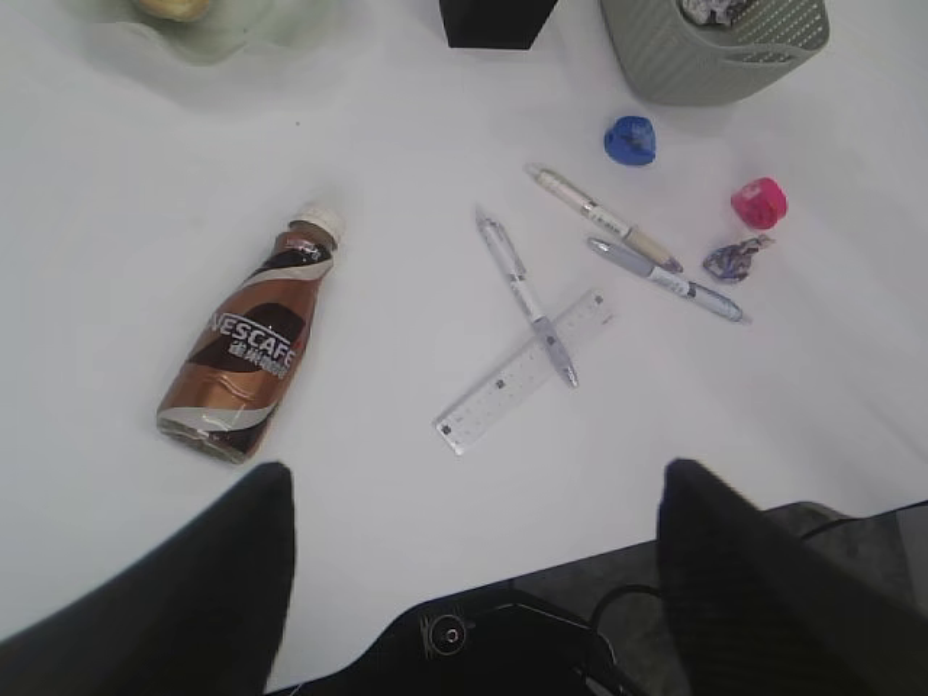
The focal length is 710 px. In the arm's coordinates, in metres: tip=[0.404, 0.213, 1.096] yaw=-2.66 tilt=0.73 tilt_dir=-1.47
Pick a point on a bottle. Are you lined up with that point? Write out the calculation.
Bottle: pixel (221, 405)
Where the gripper would land if lowered vertically: (291, 532)
Error right in the picture ~ -0.048 m
Error up in the picture ~ 0.064 m
Picture right, in the arm's axes = (cos(yaw), sin(yaw)) = (cos(-2.66), sin(-2.66)) = (-0.886, -0.463)
Picture up, in the arm's axes = (-sin(yaw), cos(yaw)) = (0.463, -0.886)
Move = error right * picture right + error up * picture up = -0.048 * (-0.886, -0.463) + 0.064 * (0.463, -0.886) = (0.072, -0.034) m
New position = tip + move = (0.404, 0.213) + (0.072, -0.034) = (0.476, 0.179) m
Distance to move = sqrt(0.072**2 + (-0.034)**2) = 0.080 m
Lined up (within 0.02 m)? 0.080 >= 0.02, so no
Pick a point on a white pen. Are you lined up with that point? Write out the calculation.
White pen: pixel (495, 235)
Where the gripper would land if lowered vertically: (291, 532)
Error right in the picture ~ 0.127 m
Error up in the picture ~ 0.209 m
Picture right, in the arm's axes = (cos(yaw), sin(yaw)) = (cos(-2.66), sin(-2.66)) = (-0.886, -0.463)
Picture up, in the arm's axes = (-sin(yaw), cos(yaw)) = (0.463, -0.886)
Move = error right * picture right + error up * picture up = 0.127 * (-0.886, -0.463) + 0.209 * (0.463, -0.886) = (-0.016, -0.244) m
New position = tip + move = (0.404, 0.213) + (-0.016, -0.244) = (0.388, -0.031) m
Distance to move = sqrt((-0.016)**2 + (-0.244)**2) = 0.245 m
Lined up (within 0.02 m)? 0.245 >= 0.02, so no
